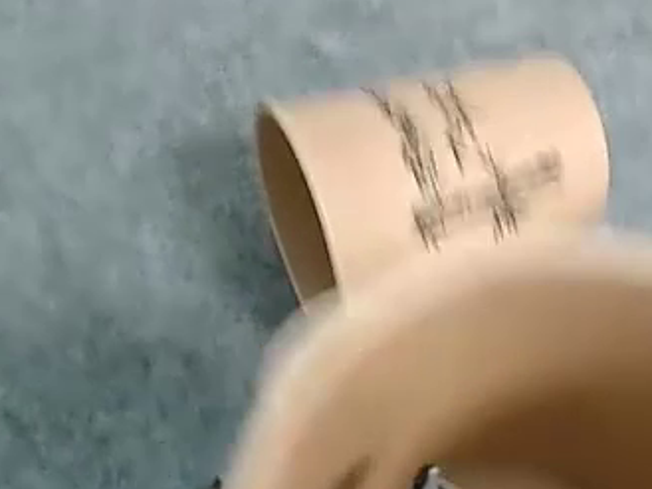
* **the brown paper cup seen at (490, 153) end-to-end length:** 10.5 centimetres
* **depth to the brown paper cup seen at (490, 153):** 25.2 centimetres
